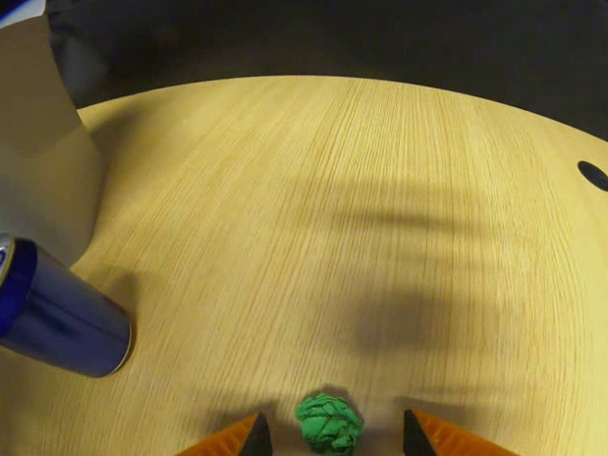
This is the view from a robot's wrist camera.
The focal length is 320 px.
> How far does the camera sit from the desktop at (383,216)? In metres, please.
0.225 metres from the camera.
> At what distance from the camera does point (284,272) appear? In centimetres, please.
That's 20.2 centimetres.
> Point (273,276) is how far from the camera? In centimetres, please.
Roughly 20.1 centimetres.
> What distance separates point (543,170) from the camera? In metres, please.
Close to 0.248 metres.
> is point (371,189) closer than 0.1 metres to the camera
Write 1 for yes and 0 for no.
0
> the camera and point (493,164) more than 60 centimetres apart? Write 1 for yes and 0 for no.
0
